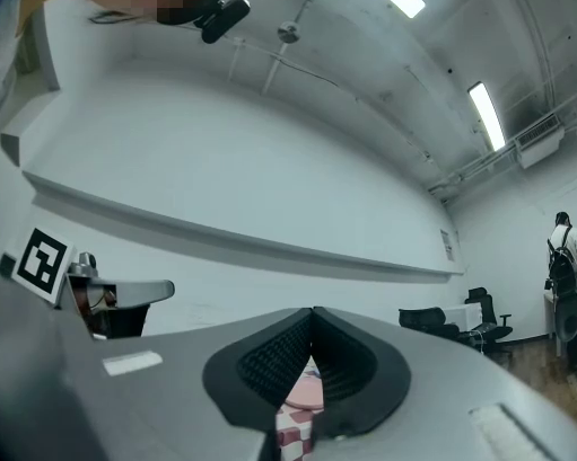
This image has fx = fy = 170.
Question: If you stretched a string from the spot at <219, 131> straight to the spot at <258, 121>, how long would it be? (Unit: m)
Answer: approx. 0.4 metres

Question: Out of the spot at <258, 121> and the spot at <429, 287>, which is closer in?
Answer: the spot at <258, 121>

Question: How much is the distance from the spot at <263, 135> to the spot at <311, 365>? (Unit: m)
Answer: approx. 1.7 metres

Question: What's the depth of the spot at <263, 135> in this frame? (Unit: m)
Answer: approx. 1.3 metres

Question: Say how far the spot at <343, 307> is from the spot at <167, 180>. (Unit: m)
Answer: approx. 1.5 metres

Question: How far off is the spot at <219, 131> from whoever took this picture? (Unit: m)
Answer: approx. 1.2 metres

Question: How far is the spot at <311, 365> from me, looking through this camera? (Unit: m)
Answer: approx. 0.9 metres

